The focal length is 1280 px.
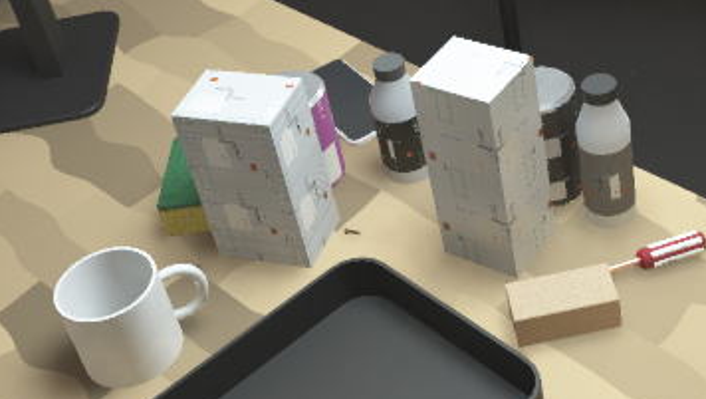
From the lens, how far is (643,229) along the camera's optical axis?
1.153 metres

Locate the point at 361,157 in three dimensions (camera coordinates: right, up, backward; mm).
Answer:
(9, 43, -1312)

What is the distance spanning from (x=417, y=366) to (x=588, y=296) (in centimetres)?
15.4

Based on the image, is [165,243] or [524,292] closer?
[524,292]

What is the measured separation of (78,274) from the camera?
114.5cm

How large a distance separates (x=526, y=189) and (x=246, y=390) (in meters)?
0.293

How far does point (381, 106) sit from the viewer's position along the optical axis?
3.974 feet

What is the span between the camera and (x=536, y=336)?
1.069m

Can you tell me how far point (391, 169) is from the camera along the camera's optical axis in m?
1.262

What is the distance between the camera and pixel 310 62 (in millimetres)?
1463

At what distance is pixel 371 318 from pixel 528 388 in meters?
0.171

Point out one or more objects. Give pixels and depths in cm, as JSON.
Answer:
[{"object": "mug", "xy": [131, 332], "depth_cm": 109.8}, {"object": "box", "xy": [564, 304], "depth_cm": 105.8}]

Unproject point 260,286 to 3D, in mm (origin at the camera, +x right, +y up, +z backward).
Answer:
(-85, -80, -1197)

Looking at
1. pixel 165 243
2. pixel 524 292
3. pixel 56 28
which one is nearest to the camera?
pixel 524 292

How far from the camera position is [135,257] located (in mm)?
1145

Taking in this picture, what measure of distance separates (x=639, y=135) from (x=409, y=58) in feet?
1.755

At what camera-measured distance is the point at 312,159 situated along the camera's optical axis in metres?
1.176
